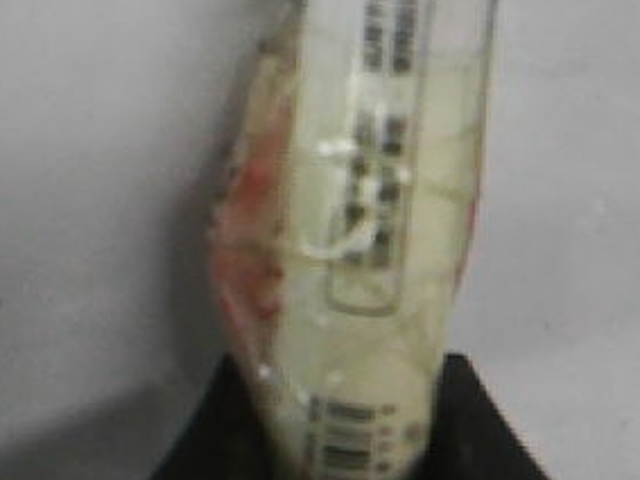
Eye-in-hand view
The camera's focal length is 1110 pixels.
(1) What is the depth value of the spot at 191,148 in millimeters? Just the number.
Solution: 112
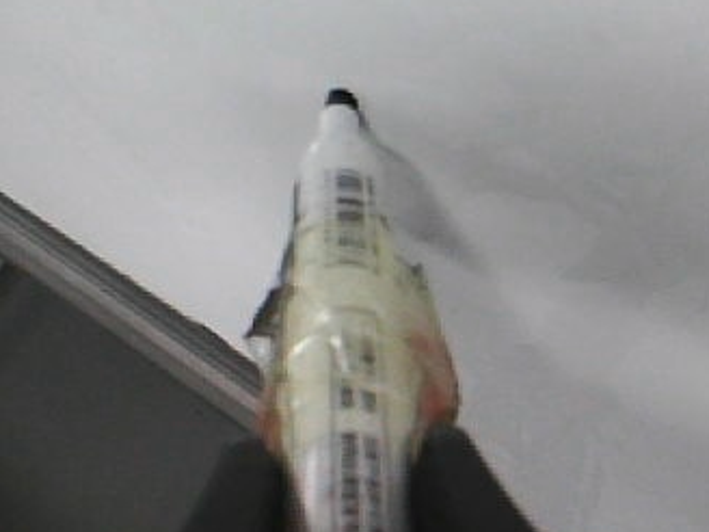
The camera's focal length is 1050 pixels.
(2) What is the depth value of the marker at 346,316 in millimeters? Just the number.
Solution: 125
